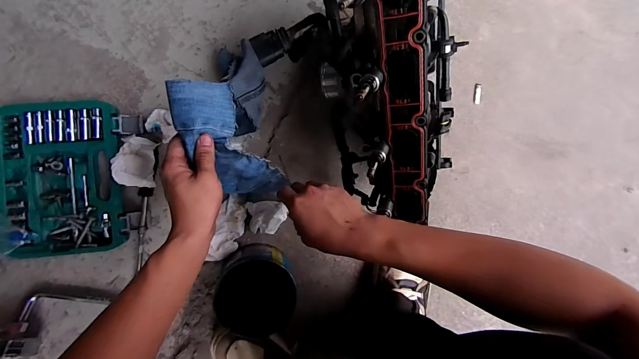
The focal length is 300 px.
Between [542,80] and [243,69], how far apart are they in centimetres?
61.0

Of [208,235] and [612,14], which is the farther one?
[612,14]

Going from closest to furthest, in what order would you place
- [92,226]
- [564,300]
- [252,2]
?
1. [564,300]
2. [92,226]
3. [252,2]

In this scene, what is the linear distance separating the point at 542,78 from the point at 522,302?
0.565m

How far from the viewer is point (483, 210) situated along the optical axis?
625 millimetres

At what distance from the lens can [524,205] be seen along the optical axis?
64.7cm

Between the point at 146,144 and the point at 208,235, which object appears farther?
the point at 146,144

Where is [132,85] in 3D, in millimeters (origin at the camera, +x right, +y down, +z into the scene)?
(-326, -163, 507)

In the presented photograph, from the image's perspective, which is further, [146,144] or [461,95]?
[461,95]

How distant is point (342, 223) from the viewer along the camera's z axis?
1.099 ft

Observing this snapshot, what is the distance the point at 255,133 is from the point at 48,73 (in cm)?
36.6

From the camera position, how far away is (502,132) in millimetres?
621

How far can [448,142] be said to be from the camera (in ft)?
1.954

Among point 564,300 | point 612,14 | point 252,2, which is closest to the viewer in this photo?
point 564,300

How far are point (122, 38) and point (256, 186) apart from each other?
14.17 inches

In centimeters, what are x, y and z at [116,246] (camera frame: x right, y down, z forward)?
(-34.3, 11.3, 49.2)

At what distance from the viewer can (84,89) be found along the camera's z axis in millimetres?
503

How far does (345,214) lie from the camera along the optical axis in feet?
1.123

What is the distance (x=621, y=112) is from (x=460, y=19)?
443mm

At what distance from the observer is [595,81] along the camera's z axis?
26.29 inches

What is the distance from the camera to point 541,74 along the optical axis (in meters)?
0.636

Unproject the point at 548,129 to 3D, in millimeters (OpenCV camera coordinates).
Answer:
(484, -106, 645)

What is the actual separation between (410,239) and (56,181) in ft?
1.853
